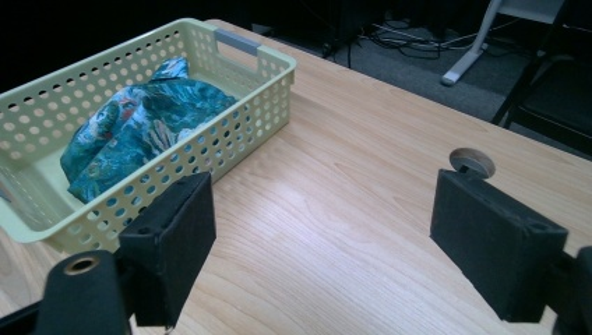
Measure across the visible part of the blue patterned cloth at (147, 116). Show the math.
Real span ≈ 17.7 cm
Edge pixels: (65, 172), (202, 81)
Apparent span = sqrt((202 - 65)^2 + (172 - 81)^2) = 164 px
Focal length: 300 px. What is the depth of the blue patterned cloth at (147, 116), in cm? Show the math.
Depth = focal length * real span / apparent span = 300 * 17.7 / 164 = 32.4 cm
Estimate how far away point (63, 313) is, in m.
0.048
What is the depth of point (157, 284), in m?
0.064
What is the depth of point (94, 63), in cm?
35.9
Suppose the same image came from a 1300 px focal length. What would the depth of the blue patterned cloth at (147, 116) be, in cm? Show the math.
Depth = focal length * real span / apparent span = 1300 * 17.7 / 164 = 140.3 cm
